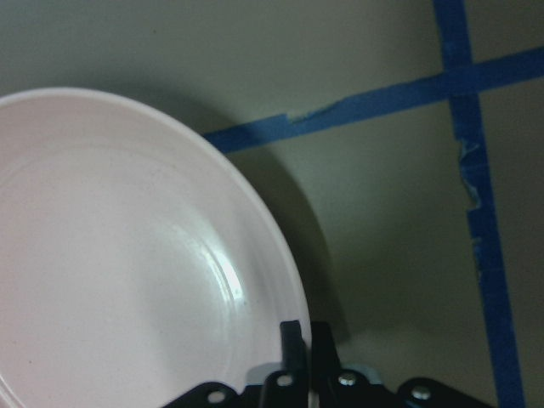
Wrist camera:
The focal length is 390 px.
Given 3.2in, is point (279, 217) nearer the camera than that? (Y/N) N
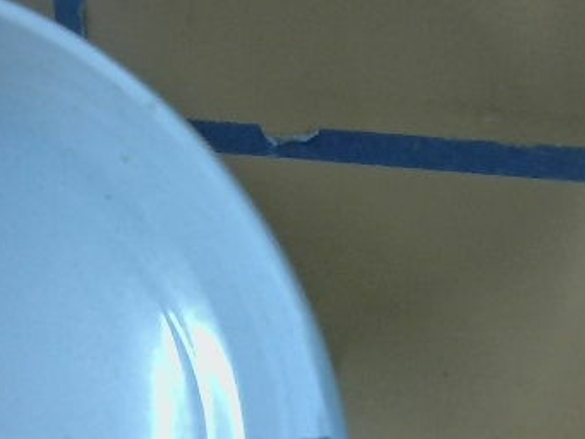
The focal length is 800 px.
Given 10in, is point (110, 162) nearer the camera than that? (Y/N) Y
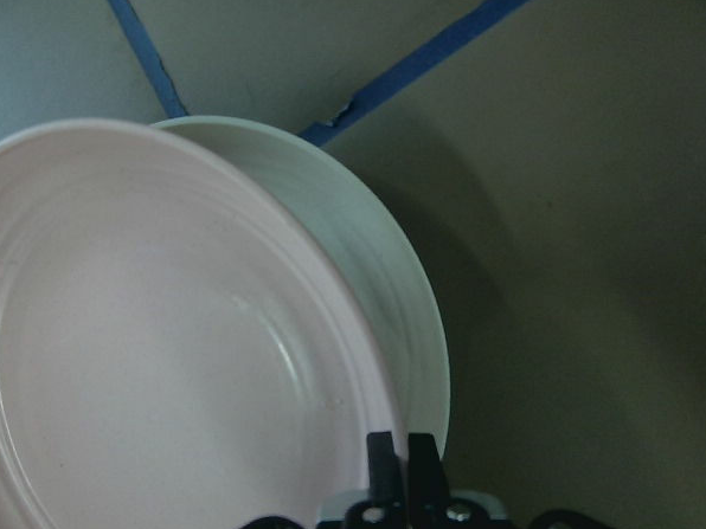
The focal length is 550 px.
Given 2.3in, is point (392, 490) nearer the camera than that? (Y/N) N
